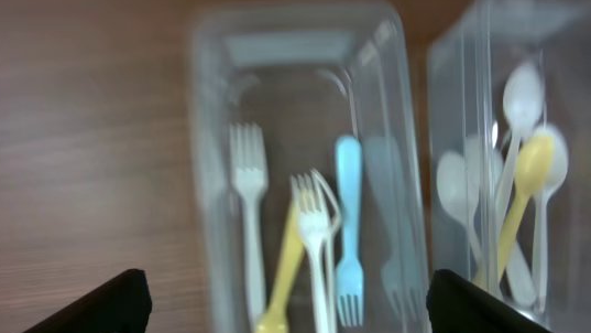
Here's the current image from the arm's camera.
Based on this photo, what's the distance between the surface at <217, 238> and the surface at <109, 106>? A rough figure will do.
15 cm
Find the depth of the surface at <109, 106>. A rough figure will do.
31 cm
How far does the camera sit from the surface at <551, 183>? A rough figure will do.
32 cm
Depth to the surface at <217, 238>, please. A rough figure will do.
31 cm
